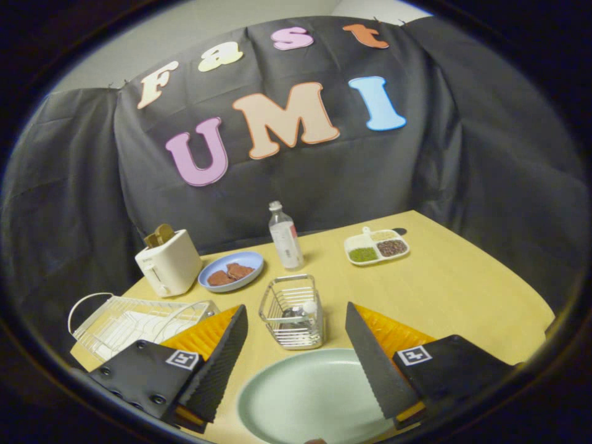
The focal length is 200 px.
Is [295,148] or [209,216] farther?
[209,216]

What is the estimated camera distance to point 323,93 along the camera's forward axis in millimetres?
656

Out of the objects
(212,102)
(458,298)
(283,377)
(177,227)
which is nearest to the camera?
(283,377)

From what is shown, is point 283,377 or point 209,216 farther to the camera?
point 209,216

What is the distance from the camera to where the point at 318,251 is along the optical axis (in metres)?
0.57

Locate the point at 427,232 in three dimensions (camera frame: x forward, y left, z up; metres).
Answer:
(0.507, -0.389, -0.030)

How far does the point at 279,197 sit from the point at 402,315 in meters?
0.65

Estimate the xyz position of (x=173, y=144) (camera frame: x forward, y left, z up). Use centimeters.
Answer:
(74.9, 56.8, 41.9)

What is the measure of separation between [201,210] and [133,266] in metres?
0.55

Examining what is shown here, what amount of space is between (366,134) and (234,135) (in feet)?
1.73

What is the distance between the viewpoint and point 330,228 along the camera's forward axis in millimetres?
809

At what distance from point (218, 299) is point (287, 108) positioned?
798mm

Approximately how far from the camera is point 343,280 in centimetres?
42.2

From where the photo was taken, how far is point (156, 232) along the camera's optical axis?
526 mm

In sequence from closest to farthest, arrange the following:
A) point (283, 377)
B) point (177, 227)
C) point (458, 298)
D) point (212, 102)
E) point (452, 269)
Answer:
point (283, 377), point (458, 298), point (452, 269), point (212, 102), point (177, 227)

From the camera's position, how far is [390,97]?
62.4 centimetres

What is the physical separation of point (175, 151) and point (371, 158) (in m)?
0.85

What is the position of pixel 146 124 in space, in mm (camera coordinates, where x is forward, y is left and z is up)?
(713, 785, 602)

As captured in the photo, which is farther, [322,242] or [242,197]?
[242,197]

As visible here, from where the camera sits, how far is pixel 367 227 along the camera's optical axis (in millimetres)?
609

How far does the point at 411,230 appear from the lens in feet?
1.78

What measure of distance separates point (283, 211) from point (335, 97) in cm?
58.5

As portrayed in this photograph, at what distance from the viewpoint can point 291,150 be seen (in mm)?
738
